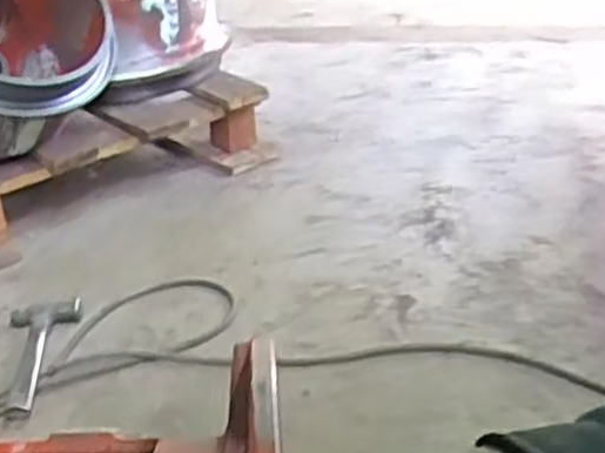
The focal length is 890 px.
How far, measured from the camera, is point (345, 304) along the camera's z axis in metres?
1.05

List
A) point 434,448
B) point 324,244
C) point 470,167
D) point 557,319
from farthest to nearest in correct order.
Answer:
point 470,167
point 324,244
point 557,319
point 434,448

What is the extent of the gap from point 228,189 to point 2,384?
0.46 m

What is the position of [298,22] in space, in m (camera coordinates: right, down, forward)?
(-0.007, -0.381, 1.673)

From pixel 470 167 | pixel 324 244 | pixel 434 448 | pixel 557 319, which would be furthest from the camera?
pixel 470 167

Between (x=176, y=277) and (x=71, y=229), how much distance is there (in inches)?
7.54

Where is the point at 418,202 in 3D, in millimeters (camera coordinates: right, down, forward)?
(148, -33, 1213)

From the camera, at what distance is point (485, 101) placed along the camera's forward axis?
1.41 meters

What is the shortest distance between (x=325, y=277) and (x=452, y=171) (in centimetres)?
26.9

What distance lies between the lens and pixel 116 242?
46.01 inches

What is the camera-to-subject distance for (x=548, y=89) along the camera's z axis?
141.2 centimetres

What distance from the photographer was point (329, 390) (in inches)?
37.10

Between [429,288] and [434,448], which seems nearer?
[434,448]

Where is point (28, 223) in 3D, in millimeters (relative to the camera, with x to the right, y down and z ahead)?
(-396, -3, 1256)

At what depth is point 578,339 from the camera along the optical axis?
982 millimetres

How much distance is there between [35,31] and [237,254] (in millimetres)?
495

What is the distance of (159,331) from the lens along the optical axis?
3.381 feet

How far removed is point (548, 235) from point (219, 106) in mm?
470

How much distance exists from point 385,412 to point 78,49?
743 millimetres

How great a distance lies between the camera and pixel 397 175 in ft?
4.16

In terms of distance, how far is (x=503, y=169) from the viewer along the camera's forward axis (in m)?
1.26

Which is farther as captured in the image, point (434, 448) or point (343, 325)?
point (343, 325)

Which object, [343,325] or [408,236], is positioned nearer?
[343,325]
